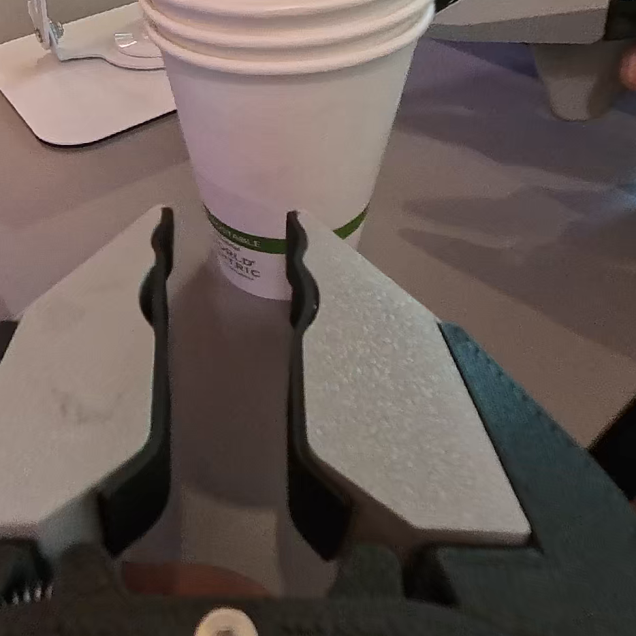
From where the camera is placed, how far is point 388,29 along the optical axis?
0.141 meters

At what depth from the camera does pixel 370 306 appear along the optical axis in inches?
3.95

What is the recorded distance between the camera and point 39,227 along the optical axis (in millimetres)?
251

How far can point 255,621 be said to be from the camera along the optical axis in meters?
0.055

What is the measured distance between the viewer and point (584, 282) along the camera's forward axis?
24.7cm

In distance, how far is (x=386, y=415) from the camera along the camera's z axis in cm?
8.1

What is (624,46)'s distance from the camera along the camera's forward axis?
205mm

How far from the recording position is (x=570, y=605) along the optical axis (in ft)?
0.213
